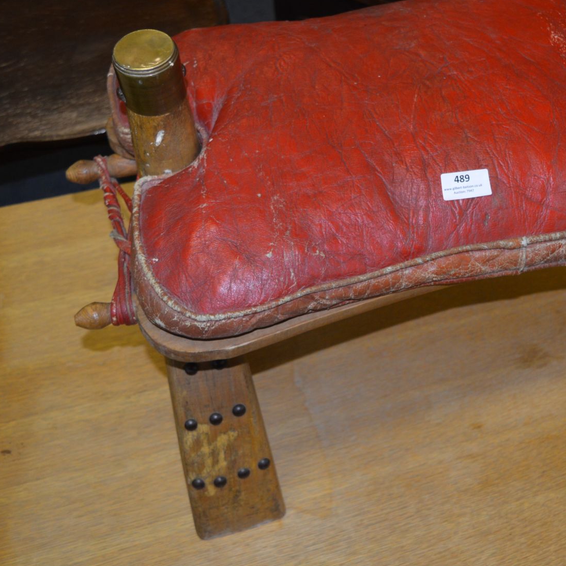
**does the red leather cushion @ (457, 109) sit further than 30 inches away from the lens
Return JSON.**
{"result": true}

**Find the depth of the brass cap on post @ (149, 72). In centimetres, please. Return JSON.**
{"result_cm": 97}

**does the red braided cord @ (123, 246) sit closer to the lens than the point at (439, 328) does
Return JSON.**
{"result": true}

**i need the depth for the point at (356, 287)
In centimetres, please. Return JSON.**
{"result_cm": 101}

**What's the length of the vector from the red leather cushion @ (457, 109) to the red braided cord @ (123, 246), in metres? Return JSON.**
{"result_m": 0.28}

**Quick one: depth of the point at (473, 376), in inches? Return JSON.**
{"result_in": 50}

